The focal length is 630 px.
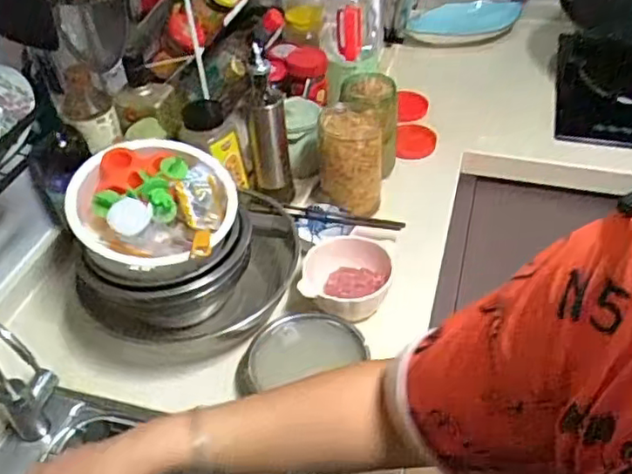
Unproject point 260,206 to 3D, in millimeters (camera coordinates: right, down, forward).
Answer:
(-88, -48, 989)

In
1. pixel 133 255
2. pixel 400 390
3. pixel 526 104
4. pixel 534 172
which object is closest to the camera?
pixel 400 390

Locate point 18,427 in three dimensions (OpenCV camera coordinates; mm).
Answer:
(-368, 236, 775)

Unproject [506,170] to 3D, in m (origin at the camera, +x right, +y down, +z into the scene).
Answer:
(0.344, -0.121, 1.132)

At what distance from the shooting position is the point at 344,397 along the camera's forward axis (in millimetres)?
490

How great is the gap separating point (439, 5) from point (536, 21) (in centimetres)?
23.2

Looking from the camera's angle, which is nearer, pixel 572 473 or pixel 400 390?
pixel 572 473

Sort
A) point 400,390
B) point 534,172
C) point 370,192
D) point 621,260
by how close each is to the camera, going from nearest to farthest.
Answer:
1. point 621,260
2. point 400,390
3. point 370,192
4. point 534,172

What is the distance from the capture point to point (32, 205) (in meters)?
0.893

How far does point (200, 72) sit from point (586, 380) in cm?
85.6

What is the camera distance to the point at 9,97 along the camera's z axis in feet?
2.265

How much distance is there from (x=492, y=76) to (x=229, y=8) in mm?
653

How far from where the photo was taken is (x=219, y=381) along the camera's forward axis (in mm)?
825

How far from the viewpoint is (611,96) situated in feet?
4.210

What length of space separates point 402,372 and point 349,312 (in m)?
0.383

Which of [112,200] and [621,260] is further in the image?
[112,200]

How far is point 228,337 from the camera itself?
812 mm

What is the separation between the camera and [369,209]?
99.5 cm

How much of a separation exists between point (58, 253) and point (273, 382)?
1.301 feet

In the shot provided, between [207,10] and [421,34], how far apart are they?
1.979 feet

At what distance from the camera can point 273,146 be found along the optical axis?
1015mm

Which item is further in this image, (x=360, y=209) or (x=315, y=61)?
(x=315, y=61)

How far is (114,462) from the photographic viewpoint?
0.496 metres
